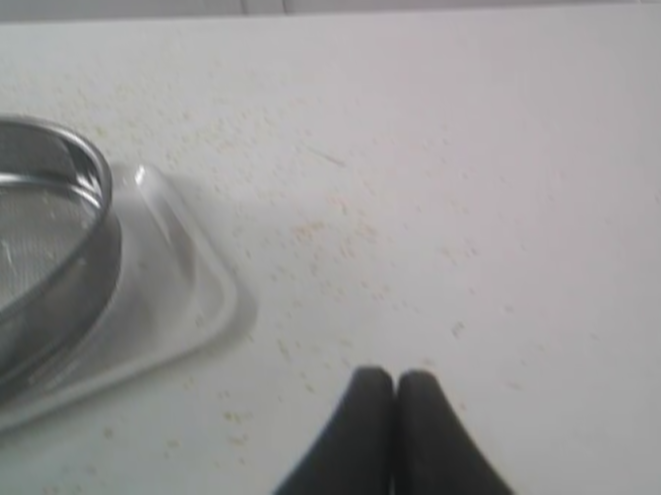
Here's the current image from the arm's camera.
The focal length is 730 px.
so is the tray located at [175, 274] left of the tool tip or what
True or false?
true
